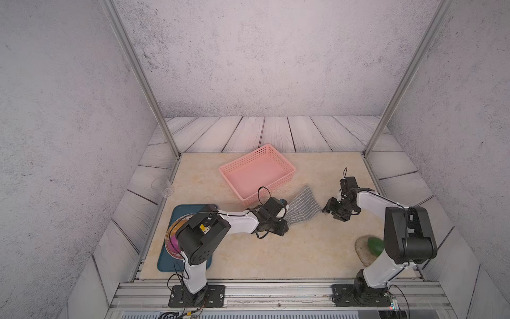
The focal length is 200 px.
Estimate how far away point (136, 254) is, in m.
0.89
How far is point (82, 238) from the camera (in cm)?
61.1
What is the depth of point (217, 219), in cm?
53.5
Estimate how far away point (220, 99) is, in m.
1.01
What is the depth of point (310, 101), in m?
1.02
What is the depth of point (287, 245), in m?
0.87
